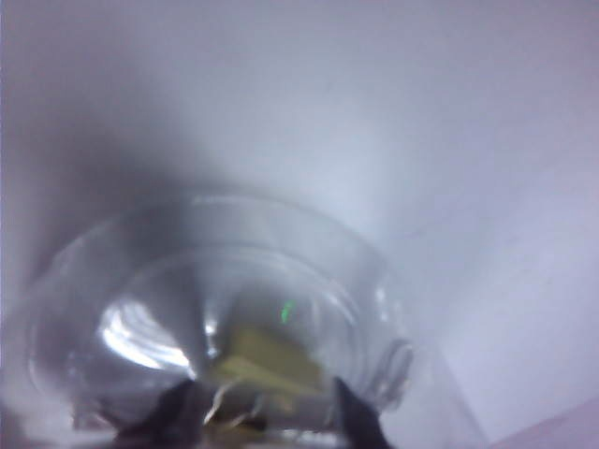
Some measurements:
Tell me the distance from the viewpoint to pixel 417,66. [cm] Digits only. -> 8.1
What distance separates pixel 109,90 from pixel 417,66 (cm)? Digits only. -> 5.7
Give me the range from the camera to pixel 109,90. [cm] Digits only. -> 7.7
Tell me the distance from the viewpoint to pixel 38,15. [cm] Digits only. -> 7.1
